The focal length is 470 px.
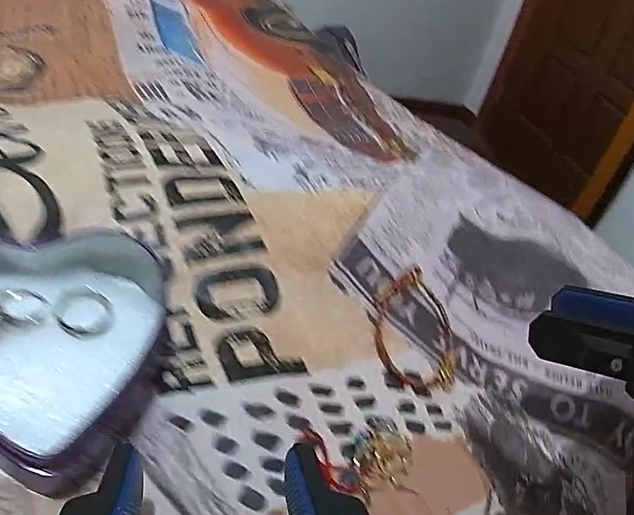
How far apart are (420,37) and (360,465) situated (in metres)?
1.97

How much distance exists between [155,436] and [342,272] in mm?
132

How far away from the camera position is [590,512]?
18.8cm

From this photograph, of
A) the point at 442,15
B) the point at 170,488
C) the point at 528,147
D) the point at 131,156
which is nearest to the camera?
the point at 170,488

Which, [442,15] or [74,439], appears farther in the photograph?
[442,15]

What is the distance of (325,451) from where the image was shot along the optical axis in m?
0.18

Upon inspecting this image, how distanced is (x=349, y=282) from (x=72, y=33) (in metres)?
0.51

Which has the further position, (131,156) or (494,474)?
(131,156)

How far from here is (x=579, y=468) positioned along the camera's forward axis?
0.20 metres

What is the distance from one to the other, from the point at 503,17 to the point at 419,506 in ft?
7.42

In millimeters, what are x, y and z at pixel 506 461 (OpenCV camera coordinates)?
(102, 97, 210)

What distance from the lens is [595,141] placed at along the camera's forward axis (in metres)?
1.62

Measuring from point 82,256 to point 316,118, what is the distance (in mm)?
381

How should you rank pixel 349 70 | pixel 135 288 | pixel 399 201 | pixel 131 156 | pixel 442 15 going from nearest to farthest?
pixel 135 288
pixel 131 156
pixel 399 201
pixel 349 70
pixel 442 15

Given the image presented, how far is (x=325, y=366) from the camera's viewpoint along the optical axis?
0.21 meters

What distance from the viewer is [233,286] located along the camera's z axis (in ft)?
0.72

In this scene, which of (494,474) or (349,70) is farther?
(349,70)

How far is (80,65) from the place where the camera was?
1.491 feet

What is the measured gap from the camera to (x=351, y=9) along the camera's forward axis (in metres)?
1.57

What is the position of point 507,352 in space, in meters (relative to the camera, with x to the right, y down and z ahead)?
(0.117, 0.052, 0.262)

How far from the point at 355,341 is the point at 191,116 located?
0.26 metres

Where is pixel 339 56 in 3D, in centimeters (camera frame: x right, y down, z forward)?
(4.6, -30.7, 67.4)

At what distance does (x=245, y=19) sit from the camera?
25.41 inches
